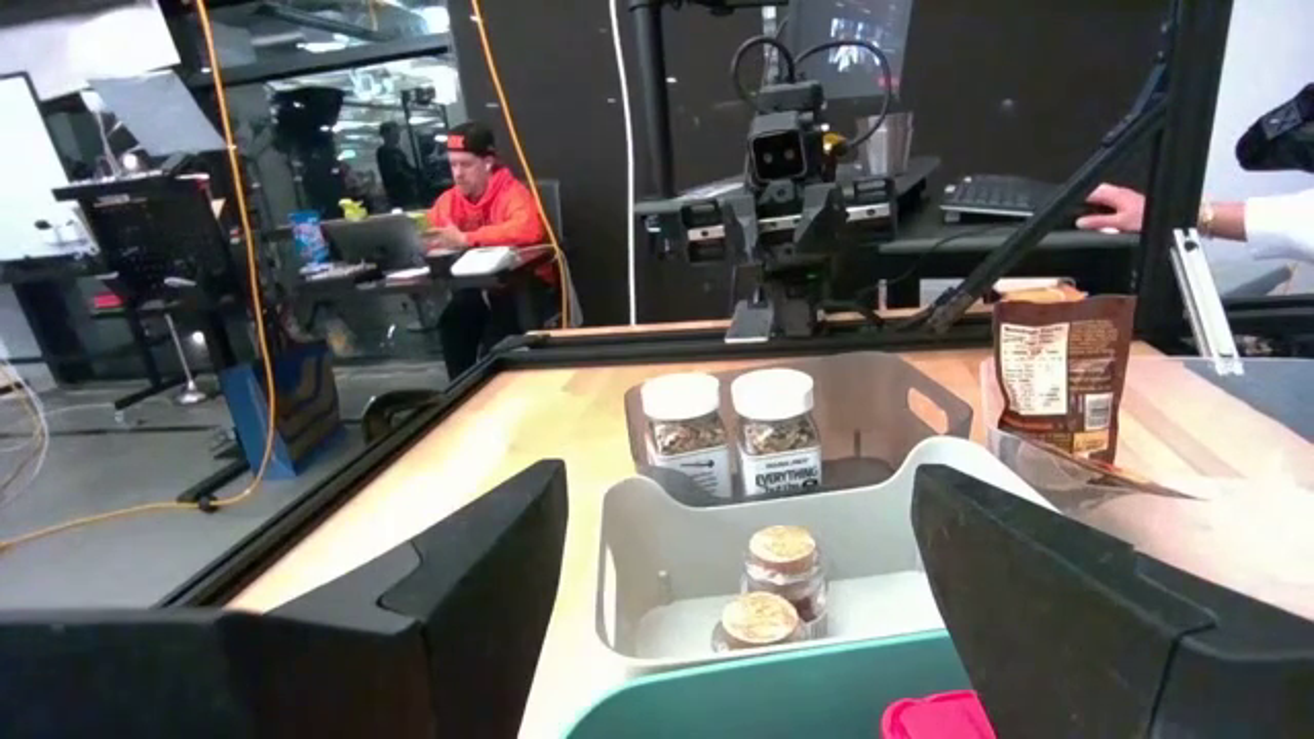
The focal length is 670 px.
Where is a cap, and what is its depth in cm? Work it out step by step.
Position in the image: (768, 391)
Edges: (731, 394), (812, 394)
Span in the image = 812 - 731 = 81 px
Physical span ≈ 4.3 cm
Depth = focal length * physical span / span in the image = 670 * 4.3 / 81 = 35.6 cm
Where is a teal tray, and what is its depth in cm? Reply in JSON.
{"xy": [814, 690], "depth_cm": 21.9}
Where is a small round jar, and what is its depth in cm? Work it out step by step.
Position in the image: (783, 563)
Edges: (744, 581), (826, 581)
Span in the image = 826 - 744 = 82 px
Physical span ≈ 3.9 cm
Depth = focal length * physical span / span in the image = 670 * 3.9 / 82 = 31.9 cm
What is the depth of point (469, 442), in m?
0.623
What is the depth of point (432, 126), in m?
3.473
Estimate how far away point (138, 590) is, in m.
2.042
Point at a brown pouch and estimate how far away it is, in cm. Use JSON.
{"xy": [1060, 339], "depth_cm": 41.3}
